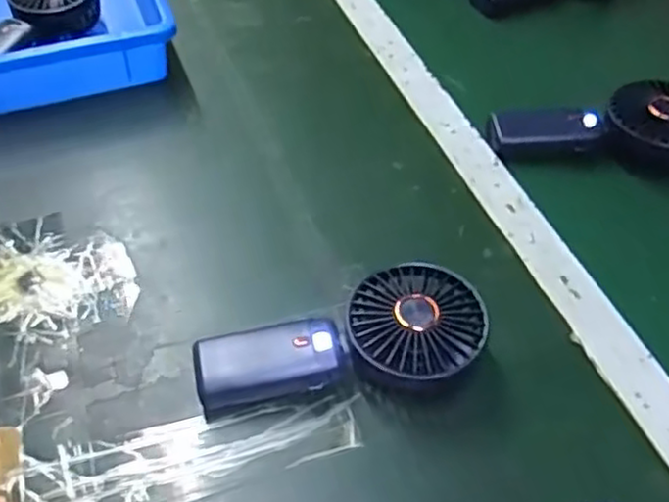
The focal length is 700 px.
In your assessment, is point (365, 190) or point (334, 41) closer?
point (365, 190)

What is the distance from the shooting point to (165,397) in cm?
44.1

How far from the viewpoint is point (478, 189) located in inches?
23.18

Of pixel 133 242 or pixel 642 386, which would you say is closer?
pixel 642 386

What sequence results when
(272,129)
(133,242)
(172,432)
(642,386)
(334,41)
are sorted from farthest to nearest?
(334,41) > (272,129) > (133,242) > (642,386) > (172,432)

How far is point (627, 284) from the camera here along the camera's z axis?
2.141 feet

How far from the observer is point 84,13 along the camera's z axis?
69.1cm

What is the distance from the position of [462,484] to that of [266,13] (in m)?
0.53

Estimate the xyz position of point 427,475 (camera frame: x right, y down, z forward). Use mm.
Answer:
(54, 132, 420)

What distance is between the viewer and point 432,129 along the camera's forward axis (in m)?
0.63

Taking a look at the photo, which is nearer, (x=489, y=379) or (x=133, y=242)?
(x=489, y=379)

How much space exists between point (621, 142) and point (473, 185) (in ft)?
0.45

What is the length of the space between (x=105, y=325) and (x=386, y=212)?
0.758 feet

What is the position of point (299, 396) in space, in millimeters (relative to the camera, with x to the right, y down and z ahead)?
(-23, 92, 444)

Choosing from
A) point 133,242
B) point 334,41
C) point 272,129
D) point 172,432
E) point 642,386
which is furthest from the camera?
point 334,41

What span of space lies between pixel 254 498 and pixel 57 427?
0.427 ft

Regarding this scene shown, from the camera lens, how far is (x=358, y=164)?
59.1 cm

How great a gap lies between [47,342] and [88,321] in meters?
0.03

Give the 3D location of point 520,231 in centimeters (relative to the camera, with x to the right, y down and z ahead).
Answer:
(14.3, -1.5, 55.8)

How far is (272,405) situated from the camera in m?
0.44

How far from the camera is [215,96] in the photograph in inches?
25.93

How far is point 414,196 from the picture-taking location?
0.57 meters

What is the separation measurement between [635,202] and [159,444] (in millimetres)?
455
